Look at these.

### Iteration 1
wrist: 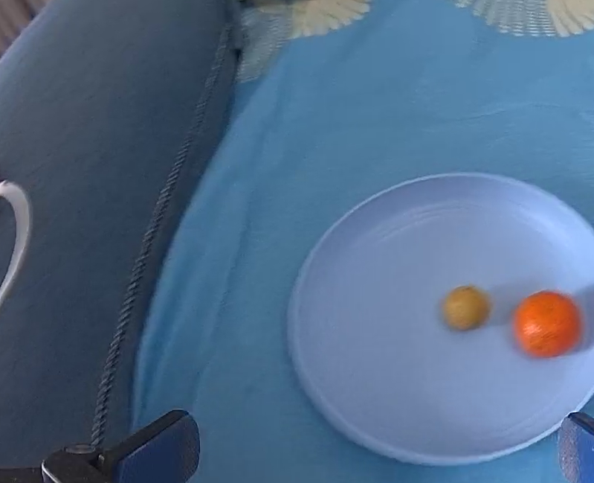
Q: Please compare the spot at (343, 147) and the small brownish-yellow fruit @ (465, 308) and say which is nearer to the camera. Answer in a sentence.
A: Of the spot at (343, 147) and the small brownish-yellow fruit @ (465, 308), the camera is closer to the small brownish-yellow fruit @ (465, 308).
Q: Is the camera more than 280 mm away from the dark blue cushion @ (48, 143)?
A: Yes
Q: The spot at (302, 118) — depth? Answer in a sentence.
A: The z-distance from the camera to the spot at (302, 118) is 491 mm.
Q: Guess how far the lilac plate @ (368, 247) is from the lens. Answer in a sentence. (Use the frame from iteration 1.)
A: Along the camera's viewing axis, the lilac plate @ (368, 247) is 372 mm out.

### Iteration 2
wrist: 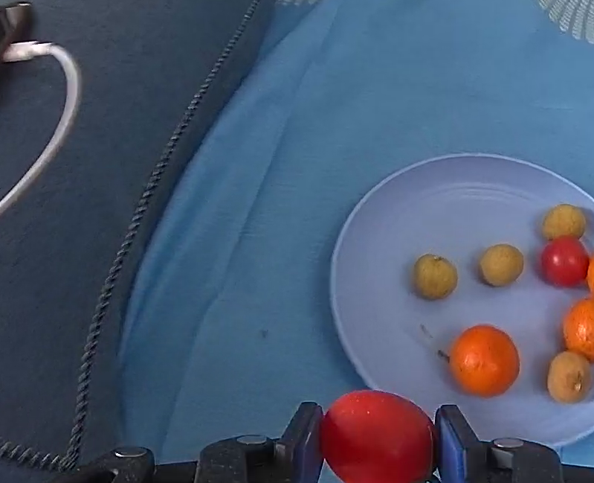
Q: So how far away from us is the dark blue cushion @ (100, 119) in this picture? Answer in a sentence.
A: The picture puts the dark blue cushion @ (100, 119) at a depth of 290 mm.
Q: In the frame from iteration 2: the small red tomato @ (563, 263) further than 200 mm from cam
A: Yes
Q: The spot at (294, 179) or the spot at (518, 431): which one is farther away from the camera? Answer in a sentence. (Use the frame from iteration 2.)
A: Comparing the spot at (294, 179) with the spot at (518, 431), the object at greater depth is the spot at (294, 179).
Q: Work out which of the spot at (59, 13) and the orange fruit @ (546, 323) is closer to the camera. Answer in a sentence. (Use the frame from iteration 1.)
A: Of the spot at (59, 13) and the orange fruit @ (546, 323), the one in front from the camera's view is the orange fruit @ (546, 323).
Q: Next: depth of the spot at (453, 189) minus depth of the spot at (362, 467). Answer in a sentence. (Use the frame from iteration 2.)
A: The difference in camera distance, the spot at (453, 189) minus the spot at (362, 467), is 230 mm.
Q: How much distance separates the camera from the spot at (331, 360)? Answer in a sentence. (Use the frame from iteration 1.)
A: Measured from the camera, the spot at (331, 360) is 327 mm away.
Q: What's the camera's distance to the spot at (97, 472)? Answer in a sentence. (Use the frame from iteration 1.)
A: The z-distance from the camera to the spot at (97, 472) is 88 mm.
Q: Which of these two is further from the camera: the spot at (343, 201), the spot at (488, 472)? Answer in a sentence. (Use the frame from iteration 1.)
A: Between the spot at (343, 201) and the spot at (488, 472), the object deeper in the scene is the spot at (343, 201).
